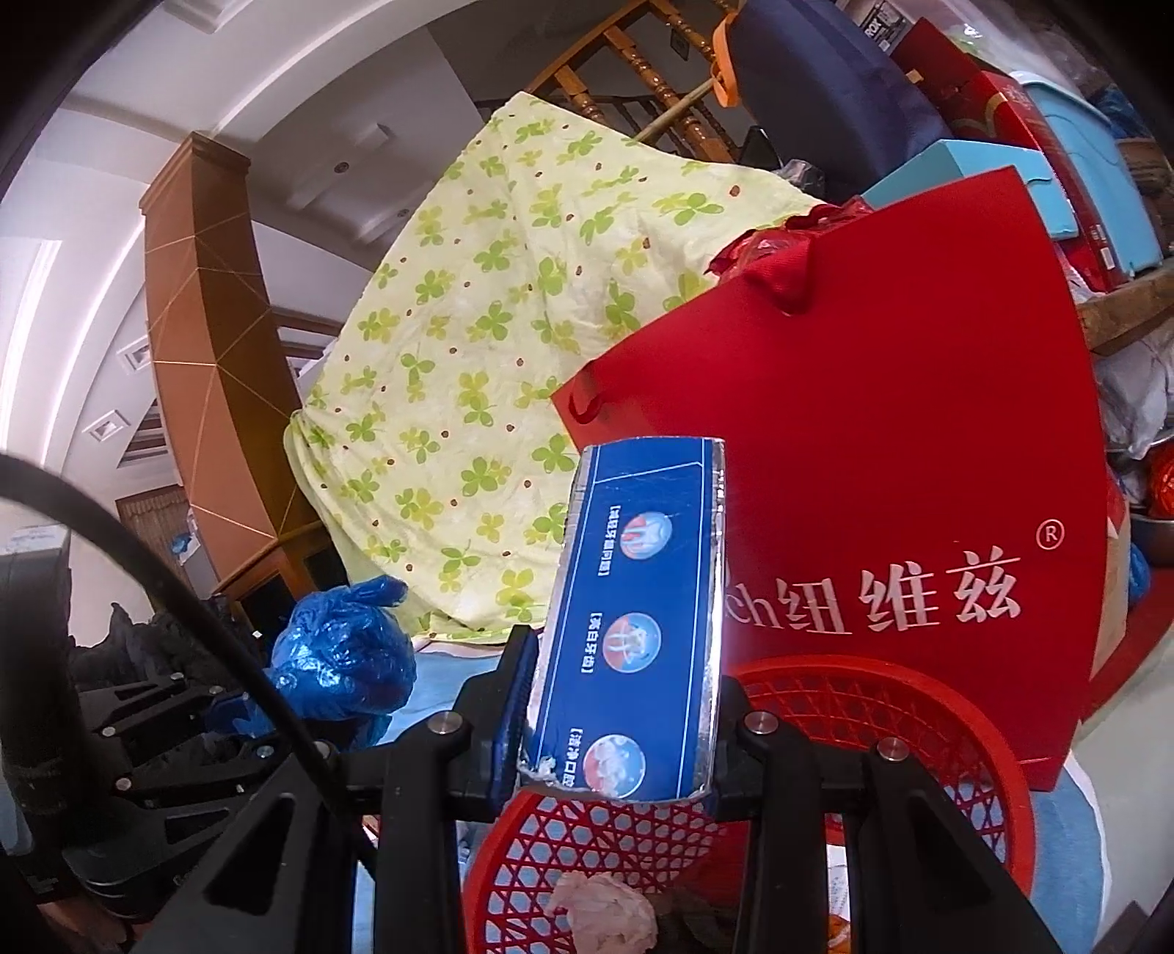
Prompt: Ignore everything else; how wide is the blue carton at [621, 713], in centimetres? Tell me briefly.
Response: About 3.7 centimeters, judging by the image.

